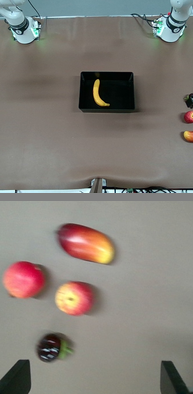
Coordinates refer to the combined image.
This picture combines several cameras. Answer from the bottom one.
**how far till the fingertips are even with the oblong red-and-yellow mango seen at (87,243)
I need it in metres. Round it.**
0.27 m

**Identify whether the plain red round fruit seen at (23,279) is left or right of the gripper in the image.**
left

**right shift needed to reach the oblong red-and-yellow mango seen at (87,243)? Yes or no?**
no

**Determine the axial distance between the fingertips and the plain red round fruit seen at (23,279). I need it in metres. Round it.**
0.29 m

